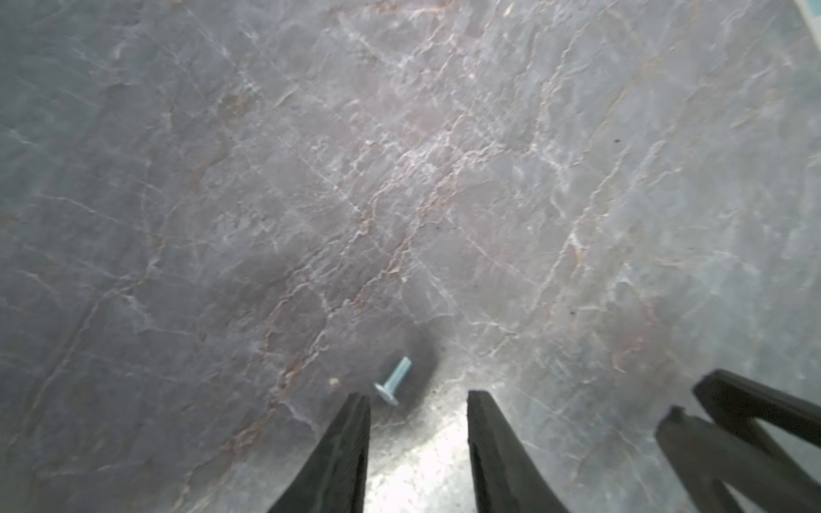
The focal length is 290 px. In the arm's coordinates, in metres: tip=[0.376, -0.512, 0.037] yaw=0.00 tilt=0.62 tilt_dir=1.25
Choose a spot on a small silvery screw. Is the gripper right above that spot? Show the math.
Small silvery screw: at (386, 390)
Going straight down, the gripper lands at: (404, 390)
Offset right in the picture ≈ -0.007 m
Offset up in the picture ≈ 0.000 m
Picture right, in the arm's axes = (cos(yaw), sin(yaw)) = (cos(0.00), sin(0.00)) = (1.000, 0.000)
Picture up, in the arm's axes = (-sin(yaw), cos(yaw)) = (0.000, 1.000)
Move = offset right × picture right + offset up × picture up = -0.007 × (1.000, 0.000) + 0.000 × (0.000, 1.000) = (-0.007, 0.000) m
New position = tip + move = (0.376, -0.512) + (-0.007, 0.000) = (0.369, -0.512) m
Distance to move = √((-0.007)² + 0.000²) = 0.007 m
Lined up (within 0.02 m)? 0.007 < 0.02, so yes
